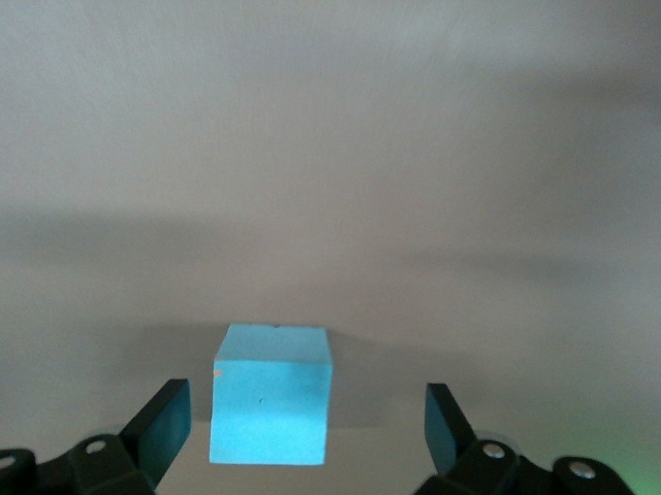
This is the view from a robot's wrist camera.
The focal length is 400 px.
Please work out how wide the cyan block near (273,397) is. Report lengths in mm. 60mm.
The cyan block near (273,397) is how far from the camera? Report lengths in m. 0.205m.
